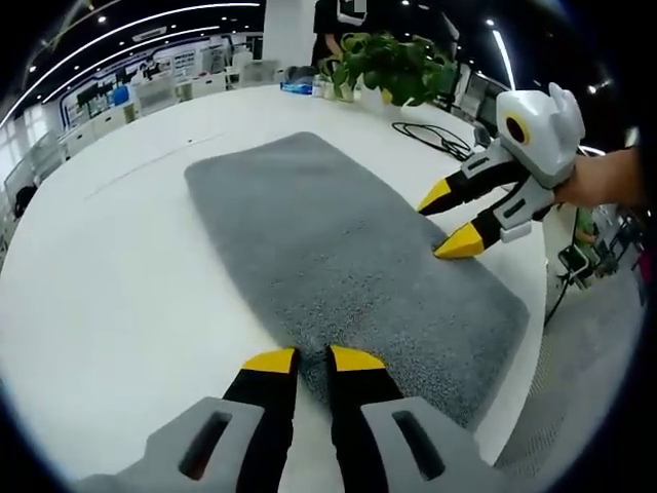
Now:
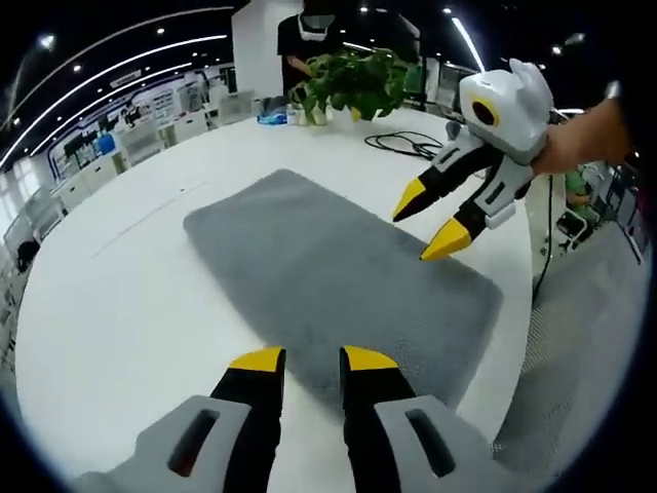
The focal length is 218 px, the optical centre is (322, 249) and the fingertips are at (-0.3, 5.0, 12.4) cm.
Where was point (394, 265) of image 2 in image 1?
[414, 256]
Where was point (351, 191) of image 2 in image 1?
[379, 169]
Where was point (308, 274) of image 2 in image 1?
[321, 249]
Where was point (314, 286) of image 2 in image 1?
[326, 263]
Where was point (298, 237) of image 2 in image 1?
[315, 206]
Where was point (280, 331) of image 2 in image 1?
[279, 308]
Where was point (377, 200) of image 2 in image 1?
[405, 186]
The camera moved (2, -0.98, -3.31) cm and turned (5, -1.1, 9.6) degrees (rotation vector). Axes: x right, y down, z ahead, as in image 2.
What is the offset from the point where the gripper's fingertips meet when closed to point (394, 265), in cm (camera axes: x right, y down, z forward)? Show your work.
Same point in image 1: (414, 256)
Lens distortion: too large to triangulate
Estimated depth ~ 22.7 cm
Right of the camera ~ 7.8 cm
Down from the camera ~ 1.7 cm
From the fingertips = (right, down, depth) - fingertips = (7.8, 1.7, 22.7) - (-0.3, 5.0, 12.4) = (8.1, -3.3, 10.3) cm
Between the fingers? no
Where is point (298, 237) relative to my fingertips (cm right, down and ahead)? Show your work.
Same point in image 1: (315, 206)
Lens distortion: small
Without the rotation = (315, 206) rotated by (-5, 1.1, -9.6) degrees = (314, 227)
Parallax in x = 314 - 298 = 16 px
Pixels from centre = 314 - 322 = -8 px
Depth = (focal length * move right - pixels from centre * move ahead) / parallax = (218 * 2 - (-8) * (-3.31)) / 16 = (436 - 26.48) / 16 = 409.52 / 16 = 25.6 cm
Right of the camera = (x - centre x) * depth / focal length = (298 - 322) * 25.6 / 218 = -2.8 cm
Down from the camera = (y - centre y) * depth / focal length = (237 - 249) * 25.6 / 218 = -1.4 cm
From the fingertips = (right, down, depth) - fingertips = (-2.8, -1.4, 25.6) - (-0.3, 5.0, 12.4) = (-2.5, -6.4, 13.2) cm
Between the fingers? no
